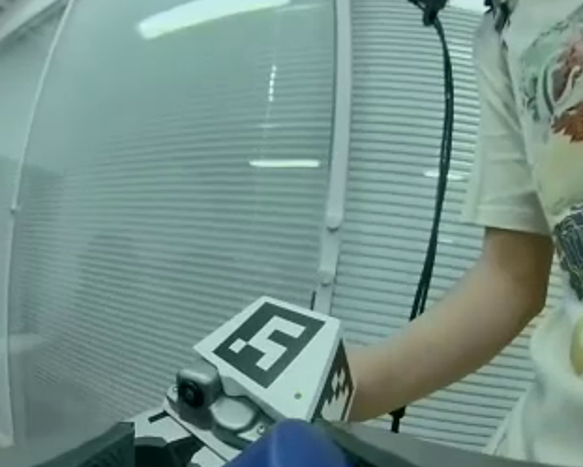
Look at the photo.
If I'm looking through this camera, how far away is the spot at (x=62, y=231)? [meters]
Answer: 0.856 m
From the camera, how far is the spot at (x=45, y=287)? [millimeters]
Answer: 834 mm
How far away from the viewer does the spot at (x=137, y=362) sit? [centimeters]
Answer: 72.7 cm
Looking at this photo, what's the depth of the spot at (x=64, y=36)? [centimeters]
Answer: 106.4 cm
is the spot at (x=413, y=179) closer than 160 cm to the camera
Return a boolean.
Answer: true
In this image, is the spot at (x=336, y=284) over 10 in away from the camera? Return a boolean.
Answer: true
